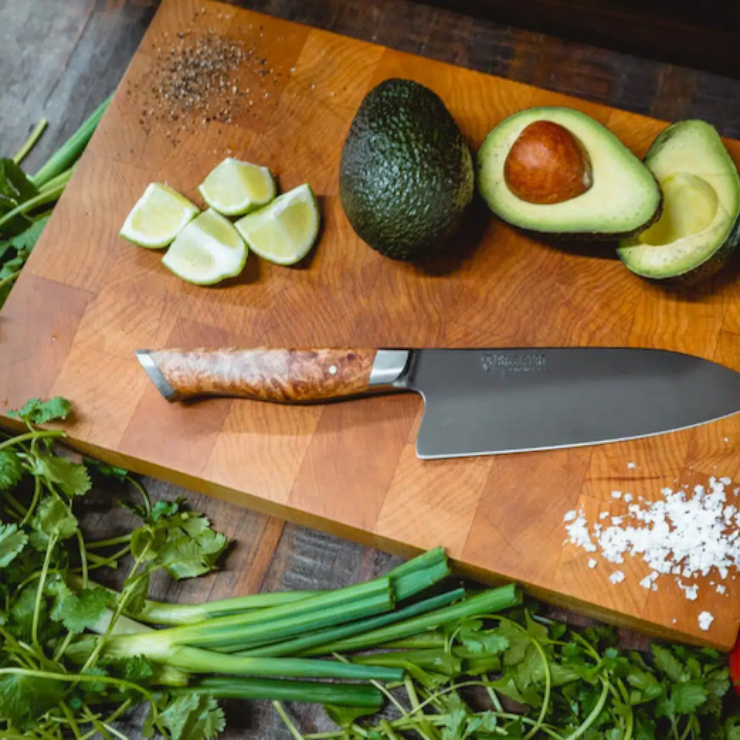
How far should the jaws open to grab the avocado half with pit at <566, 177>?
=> I'd put it at 2.3 inches.
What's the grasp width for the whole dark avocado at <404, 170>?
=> 2.4 inches, roughly.
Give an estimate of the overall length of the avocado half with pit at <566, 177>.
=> Somewhere around 3.5 inches.
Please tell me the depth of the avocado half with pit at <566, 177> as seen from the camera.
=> Depth: 25.5 inches.
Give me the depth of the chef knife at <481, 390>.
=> I'd say 26.6 inches.
